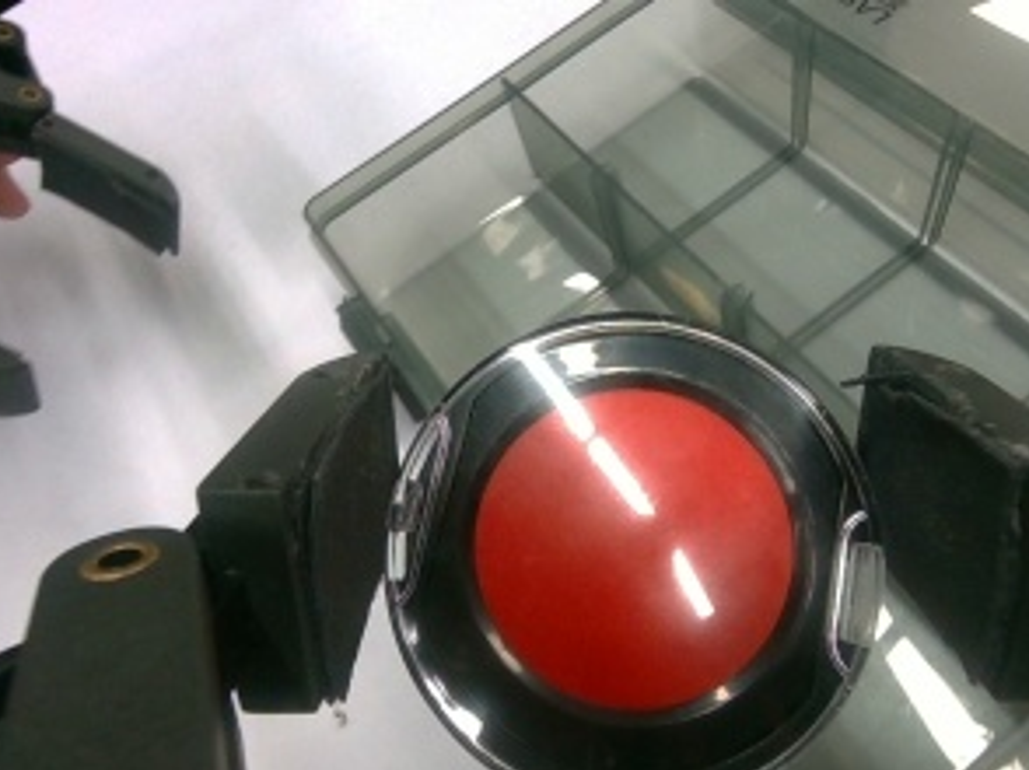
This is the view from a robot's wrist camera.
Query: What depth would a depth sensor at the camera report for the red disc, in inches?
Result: 3.4 inches
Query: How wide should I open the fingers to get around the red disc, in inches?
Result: 1.4 inches
